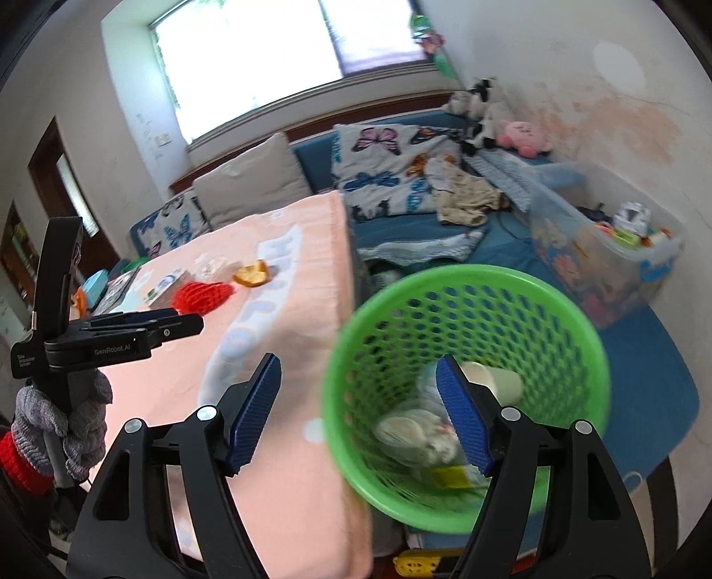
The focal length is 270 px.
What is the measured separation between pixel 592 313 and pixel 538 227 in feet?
0.951

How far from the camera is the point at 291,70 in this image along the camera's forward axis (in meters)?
1.517

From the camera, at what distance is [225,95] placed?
1.577 meters

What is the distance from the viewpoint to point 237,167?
1161 millimetres

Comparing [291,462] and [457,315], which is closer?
[291,462]

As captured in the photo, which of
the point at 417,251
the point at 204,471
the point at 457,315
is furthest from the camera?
the point at 417,251

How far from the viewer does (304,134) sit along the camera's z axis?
1405 millimetres

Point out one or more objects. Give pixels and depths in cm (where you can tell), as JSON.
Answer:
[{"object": "green mesh basket", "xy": [467, 285]}, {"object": "clear storage bin", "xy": [623, 276]}, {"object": "yellow label", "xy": [450, 477], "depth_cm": 26.3}, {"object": "pale cup", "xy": [494, 379], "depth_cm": 28.0}, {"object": "blue sofa", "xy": [401, 232], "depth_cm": 98.9}]

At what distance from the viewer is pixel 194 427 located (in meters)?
0.063

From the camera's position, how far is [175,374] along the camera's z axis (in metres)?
0.303

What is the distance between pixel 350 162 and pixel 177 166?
4.849ft

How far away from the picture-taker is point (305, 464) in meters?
0.188

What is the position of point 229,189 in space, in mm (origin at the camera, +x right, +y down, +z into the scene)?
(-636, -483, 1194)

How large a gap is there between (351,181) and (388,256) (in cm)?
49.0

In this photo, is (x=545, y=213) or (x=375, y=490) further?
(x=545, y=213)

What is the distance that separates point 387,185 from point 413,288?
0.915 m

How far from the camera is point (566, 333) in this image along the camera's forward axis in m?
0.224

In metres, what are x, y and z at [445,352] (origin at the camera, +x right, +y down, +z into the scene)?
(0.126, 0.095, 0.377)
